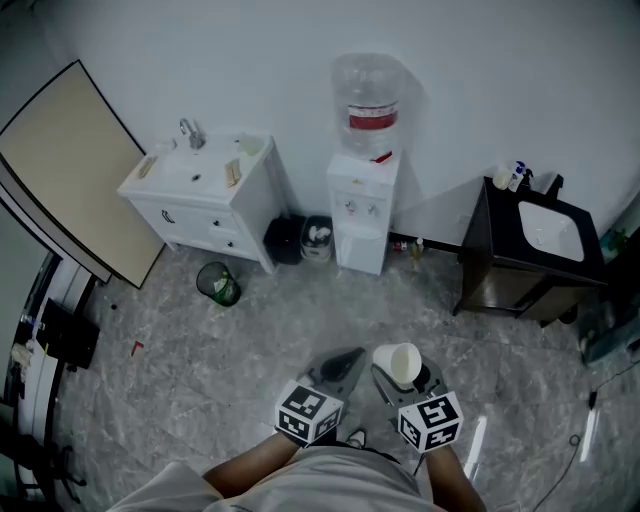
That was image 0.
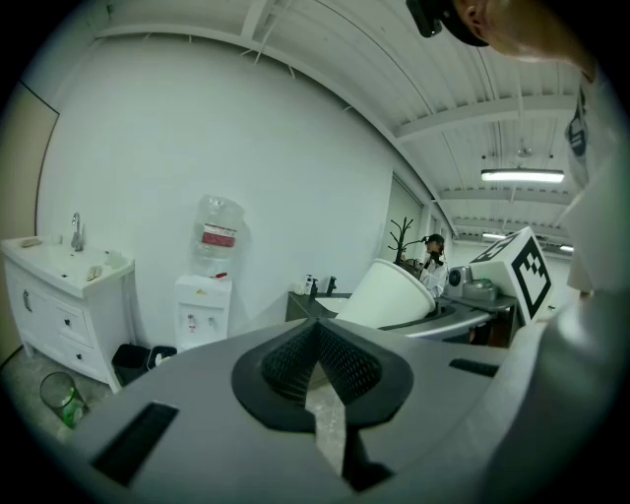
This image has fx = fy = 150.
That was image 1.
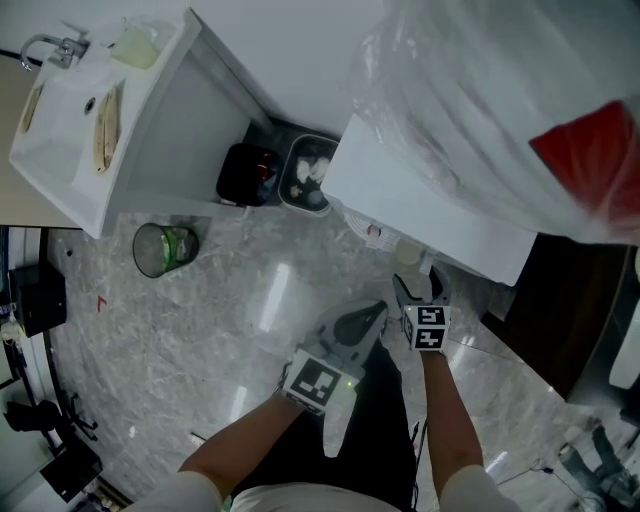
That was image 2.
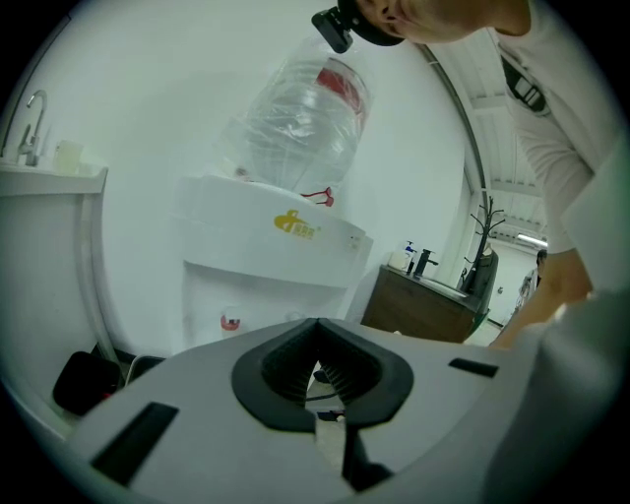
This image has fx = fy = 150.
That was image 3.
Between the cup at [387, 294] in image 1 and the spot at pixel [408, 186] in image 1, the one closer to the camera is the cup at [387, 294] in image 1.
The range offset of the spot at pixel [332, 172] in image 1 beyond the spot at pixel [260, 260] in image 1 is 0.20 metres.
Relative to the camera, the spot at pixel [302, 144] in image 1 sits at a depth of 1.07 metres.
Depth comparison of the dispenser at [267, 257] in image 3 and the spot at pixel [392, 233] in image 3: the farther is the spot at pixel [392, 233] in image 3.
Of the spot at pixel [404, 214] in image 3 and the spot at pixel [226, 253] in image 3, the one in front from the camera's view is the spot at pixel [226, 253] in image 3.
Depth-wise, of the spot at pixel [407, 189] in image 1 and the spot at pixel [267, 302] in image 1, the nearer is the spot at pixel [267, 302] in image 1.
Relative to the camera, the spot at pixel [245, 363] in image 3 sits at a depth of 0.05 metres.
